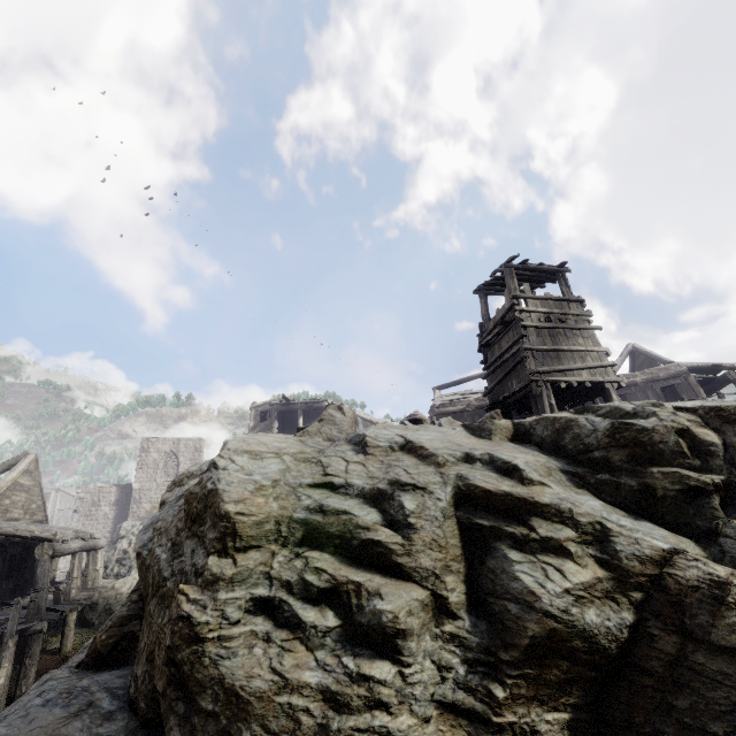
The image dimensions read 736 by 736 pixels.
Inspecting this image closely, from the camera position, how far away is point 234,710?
10.9ft

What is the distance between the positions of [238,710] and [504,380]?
14.5 m

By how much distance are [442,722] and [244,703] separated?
1.84 metres

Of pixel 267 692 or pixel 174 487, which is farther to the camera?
pixel 174 487

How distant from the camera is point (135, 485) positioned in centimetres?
3669

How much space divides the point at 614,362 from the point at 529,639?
44.8 ft

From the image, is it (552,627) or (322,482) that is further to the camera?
(322,482)

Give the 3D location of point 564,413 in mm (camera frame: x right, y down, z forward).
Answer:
(3249, 753, 6098)

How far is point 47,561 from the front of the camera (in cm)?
1331

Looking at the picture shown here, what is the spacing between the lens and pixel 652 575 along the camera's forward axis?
3980 mm

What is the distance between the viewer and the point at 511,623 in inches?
146

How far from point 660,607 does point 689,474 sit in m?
1.65

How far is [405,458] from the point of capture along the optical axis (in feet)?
17.1

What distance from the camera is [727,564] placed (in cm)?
396

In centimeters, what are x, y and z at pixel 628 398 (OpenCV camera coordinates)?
(1485, 174, 2098)

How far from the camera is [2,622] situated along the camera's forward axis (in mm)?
12148

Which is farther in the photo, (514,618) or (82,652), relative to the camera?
(82,652)

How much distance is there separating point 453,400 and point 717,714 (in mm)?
22004

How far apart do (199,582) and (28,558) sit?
63.1 feet

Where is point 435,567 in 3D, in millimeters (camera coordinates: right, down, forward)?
(732, 2171, 4004)

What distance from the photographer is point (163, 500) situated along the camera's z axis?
7.17m

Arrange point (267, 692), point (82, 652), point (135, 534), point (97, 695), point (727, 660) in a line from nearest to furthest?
point (267, 692) < point (727, 660) < point (97, 695) < point (82, 652) < point (135, 534)

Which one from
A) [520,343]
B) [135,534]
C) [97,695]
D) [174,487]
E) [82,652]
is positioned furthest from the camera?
[135,534]
